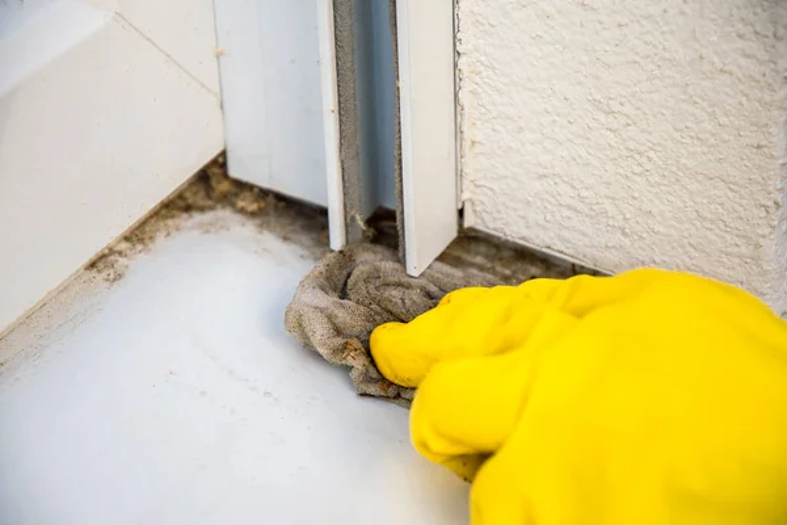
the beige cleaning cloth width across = 80 mm.
